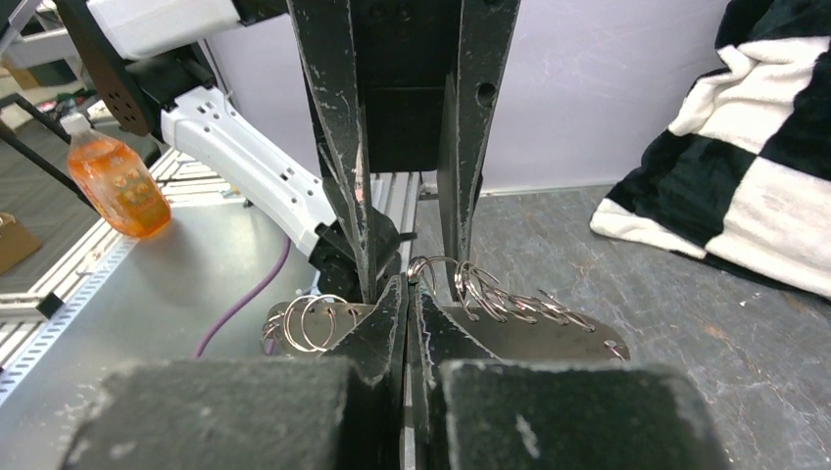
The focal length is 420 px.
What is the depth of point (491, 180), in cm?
74.9
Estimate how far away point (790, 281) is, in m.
0.445
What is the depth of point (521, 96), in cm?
64.9
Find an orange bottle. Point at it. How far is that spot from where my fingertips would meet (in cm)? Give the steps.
Where the fingertips would meet: pixel (408, 284), depth ≈ 15.0 cm
Orange bottle: pixel (108, 170), depth ≈ 62.0 cm
Ahead = object depth - fingertip depth = 62.0 - 15.0 = 47.0 cm
Right of the fingertips ≈ -44.9 cm
Down from the fingertips ≈ -11.4 cm
Total distance = √(ahead² + right² + down²) = √(47.0² + (-44.9)² + (-11.4)²) = 66.0 cm
